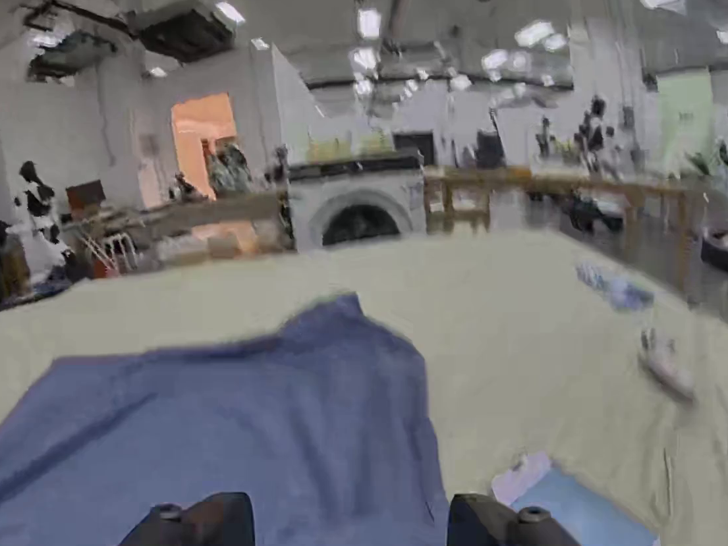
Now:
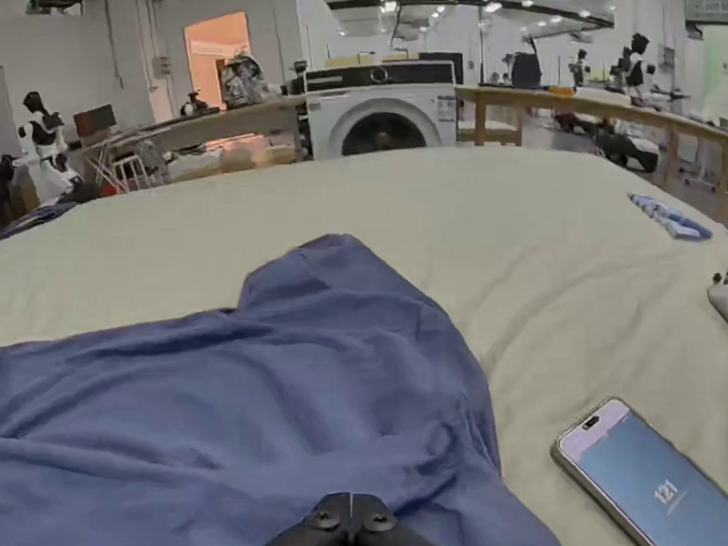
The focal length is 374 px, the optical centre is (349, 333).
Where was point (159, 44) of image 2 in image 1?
[148, 122]
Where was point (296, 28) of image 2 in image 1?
[276, 110]
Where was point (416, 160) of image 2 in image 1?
[390, 249]
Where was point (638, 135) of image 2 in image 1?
[601, 199]
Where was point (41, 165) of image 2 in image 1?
[34, 236]
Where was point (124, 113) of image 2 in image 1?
[114, 190]
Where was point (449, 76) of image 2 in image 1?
[418, 166]
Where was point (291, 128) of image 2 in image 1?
[275, 215]
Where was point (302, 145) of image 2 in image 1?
[285, 233]
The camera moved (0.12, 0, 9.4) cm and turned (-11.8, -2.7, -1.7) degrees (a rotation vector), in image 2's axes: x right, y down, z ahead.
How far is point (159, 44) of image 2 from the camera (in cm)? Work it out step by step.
In image 1: (148, 122)
Lens distortion: too large to triangulate
Depth by eye ≈ 450.2 cm
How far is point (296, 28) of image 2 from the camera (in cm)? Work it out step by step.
In image 1: (276, 110)
Lens distortion: too large to triangulate
Depth by eye ≈ 466.0 cm
